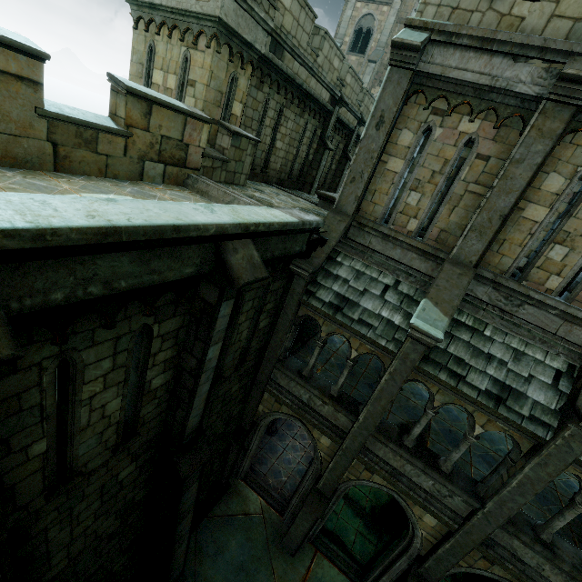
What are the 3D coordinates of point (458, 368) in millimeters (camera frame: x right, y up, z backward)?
(3761, -1743, -6523)

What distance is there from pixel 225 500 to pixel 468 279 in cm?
1087

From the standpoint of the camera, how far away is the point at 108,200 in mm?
3223

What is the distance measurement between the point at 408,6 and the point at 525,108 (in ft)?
91.6

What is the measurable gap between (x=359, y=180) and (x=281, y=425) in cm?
1201

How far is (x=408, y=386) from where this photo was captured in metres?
11.7

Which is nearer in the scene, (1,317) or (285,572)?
(1,317)

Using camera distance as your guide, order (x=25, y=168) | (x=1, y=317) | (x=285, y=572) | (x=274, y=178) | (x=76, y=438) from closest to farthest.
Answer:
(x=1, y=317) → (x=76, y=438) → (x=25, y=168) → (x=285, y=572) → (x=274, y=178)

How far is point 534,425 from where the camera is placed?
19.4 ft

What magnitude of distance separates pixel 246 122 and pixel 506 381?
35.3 ft

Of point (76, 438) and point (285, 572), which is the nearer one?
point (76, 438)

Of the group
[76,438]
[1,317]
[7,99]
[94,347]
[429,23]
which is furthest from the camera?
[429,23]

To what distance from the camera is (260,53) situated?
9062 millimetres

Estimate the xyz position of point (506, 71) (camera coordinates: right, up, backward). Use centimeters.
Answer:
(428, 437, -579)

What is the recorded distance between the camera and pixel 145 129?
20.7 feet

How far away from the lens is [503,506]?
21.0 ft

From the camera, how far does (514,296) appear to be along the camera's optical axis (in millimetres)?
6688

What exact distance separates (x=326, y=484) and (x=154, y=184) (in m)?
9.55

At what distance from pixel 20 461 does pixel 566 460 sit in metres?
8.94

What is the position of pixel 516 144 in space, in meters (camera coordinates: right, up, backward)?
(4.60, 2.99, -5.93)

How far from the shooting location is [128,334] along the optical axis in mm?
3961

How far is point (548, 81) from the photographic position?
5527 millimetres

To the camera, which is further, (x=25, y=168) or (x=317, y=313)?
(x=317, y=313)
